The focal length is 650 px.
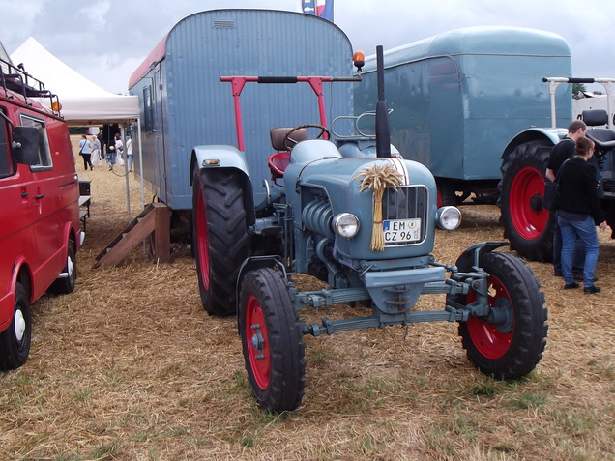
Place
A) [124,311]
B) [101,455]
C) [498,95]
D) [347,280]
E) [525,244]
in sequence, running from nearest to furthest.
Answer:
[101,455] → [347,280] → [124,311] → [525,244] → [498,95]

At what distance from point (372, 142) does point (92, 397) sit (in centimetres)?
252

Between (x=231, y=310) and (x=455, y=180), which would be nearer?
(x=231, y=310)

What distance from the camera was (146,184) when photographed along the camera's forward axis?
10582 millimetres

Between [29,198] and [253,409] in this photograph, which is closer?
[253,409]

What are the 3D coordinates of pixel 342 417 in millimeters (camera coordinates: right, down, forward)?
(181, 958, 3289)

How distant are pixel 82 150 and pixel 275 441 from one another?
23.1 meters

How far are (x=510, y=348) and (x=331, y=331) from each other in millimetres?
998

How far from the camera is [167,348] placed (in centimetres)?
451

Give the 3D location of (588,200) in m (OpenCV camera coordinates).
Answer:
(2.42, -0.26, 5.51)

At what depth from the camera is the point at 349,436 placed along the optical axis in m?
3.07

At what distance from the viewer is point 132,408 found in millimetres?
3510

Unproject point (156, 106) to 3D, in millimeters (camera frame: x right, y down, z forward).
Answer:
(-1797, -1471, 7775)

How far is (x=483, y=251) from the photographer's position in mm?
3712

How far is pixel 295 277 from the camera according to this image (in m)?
6.17

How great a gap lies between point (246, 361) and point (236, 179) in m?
1.70

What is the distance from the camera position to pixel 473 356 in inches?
150

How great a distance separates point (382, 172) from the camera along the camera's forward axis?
3.30 m

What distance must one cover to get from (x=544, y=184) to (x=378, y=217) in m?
3.84

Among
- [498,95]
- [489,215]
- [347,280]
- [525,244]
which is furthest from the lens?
[489,215]

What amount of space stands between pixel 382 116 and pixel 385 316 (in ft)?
3.51

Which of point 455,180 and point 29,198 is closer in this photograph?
point 29,198

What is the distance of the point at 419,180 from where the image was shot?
11.2 feet
